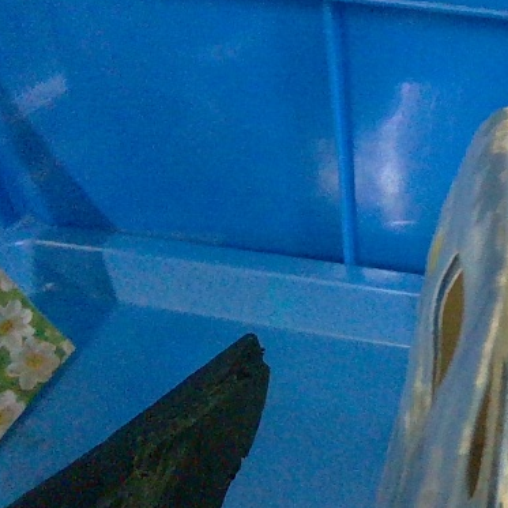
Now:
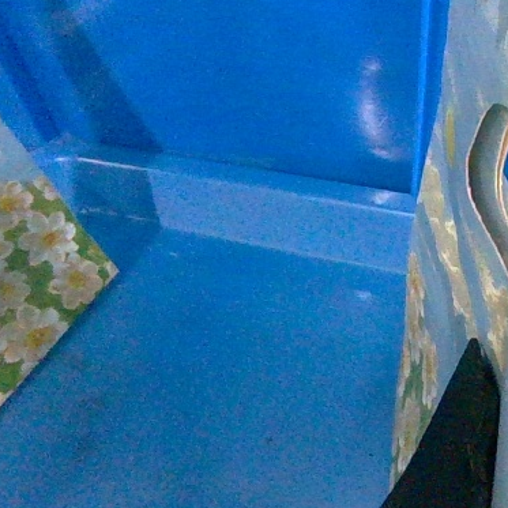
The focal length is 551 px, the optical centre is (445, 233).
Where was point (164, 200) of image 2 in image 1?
[119, 277]
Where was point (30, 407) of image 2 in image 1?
out of view
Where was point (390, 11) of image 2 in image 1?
[309, 114]
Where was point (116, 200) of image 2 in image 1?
[75, 278]
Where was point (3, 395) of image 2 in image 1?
out of view
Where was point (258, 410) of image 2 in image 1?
hidden
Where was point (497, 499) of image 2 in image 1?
out of view
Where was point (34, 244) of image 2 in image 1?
out of view
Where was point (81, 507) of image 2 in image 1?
out of view
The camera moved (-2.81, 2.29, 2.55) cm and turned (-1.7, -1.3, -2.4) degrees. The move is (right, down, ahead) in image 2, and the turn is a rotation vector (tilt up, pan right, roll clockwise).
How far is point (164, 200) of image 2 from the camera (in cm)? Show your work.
In image 1: (119, 277)
Lens distortion: small
Without the rotation = (119, 277) rotated by (1.7, 1.3, 2.4) degrees = (135, 247)
Parallax in y = 247 - 200 = 47 px
Pixels from centre = 247 - 233 = 14 px
Depth = (focal length * move down - pixels from centre * move ahead) / parallax = (551 * 2.29 - 14 * 2.55) / 47 = (1261.79 - 35.7) / 47 = 1226.09 / 47 = 26.1 cm
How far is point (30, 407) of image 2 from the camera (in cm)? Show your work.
In image 1: out of view, so can't triangulate
Depth ~ 19.9 cm
